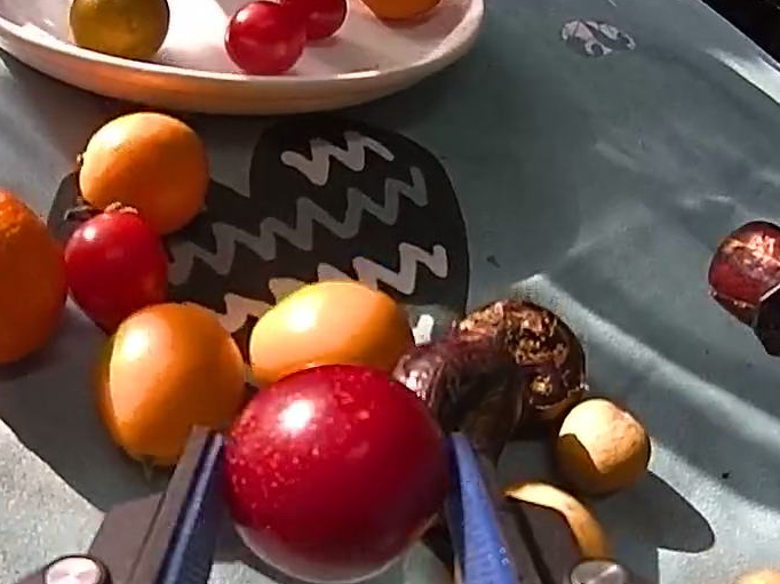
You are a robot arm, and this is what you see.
Which way, up or down in the image, would the red apple @ (335,456) have to slide to end up at the yellow fruit @ (335,321)? Up.
Does sliding the red apple @ (335,456) across to the tomato @ (265,38) bring it closer to the camera or take it farther from the camera? Farther.
Based on the image, is the red apple @ (335,456) more than 20 millimetres across? Yes.
